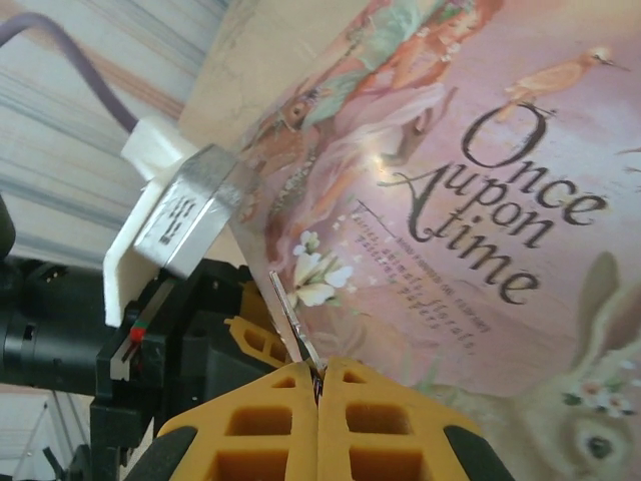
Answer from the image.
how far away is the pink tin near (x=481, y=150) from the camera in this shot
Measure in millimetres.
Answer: approx. 150 mm
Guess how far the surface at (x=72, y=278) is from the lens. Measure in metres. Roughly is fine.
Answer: approx. 0.18 m
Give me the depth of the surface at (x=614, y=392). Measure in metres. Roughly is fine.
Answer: approx. 0.12 m
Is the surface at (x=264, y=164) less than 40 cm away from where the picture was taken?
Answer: yes
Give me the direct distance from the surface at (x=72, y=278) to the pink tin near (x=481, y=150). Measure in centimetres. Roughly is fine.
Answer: approx. 18 cm
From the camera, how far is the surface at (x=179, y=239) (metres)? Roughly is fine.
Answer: approx. 0.14 m
